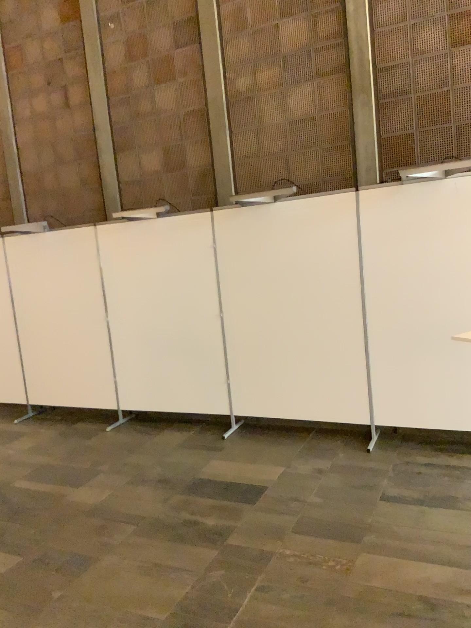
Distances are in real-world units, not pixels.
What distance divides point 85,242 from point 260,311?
1.86 m

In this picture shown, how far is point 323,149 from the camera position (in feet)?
13.7

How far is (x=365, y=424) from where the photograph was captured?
4188 mm

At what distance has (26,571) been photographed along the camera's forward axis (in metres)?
2.79

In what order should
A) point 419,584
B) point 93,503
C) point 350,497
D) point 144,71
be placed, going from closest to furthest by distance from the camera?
point 419,584 → point 350,497 → point 93,503 → point 144,71

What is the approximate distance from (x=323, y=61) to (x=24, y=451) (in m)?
4.03

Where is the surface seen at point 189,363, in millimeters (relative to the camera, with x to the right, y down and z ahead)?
(-411, 505, 4730)

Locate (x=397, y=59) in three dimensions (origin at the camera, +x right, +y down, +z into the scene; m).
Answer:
(1.19, -1.81, 3.83)

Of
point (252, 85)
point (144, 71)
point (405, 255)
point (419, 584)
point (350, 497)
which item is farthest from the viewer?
point (144, 71)

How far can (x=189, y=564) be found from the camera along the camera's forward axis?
107 inches

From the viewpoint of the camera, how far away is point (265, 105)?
4305 mm

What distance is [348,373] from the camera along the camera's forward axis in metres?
4.11

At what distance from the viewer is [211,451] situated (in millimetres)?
4191

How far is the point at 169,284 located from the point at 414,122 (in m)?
2.38

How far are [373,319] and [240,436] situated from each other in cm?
150

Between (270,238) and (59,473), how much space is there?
2.45m

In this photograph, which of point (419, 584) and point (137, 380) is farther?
point (137, 380)

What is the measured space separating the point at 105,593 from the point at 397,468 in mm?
2033

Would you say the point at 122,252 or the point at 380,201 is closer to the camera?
the point at 380,201

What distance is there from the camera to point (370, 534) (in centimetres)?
283

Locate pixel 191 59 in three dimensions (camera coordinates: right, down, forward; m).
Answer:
(-0.37, -2.14, 4.52)

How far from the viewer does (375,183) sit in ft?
13.0

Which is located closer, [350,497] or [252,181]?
[350,497]
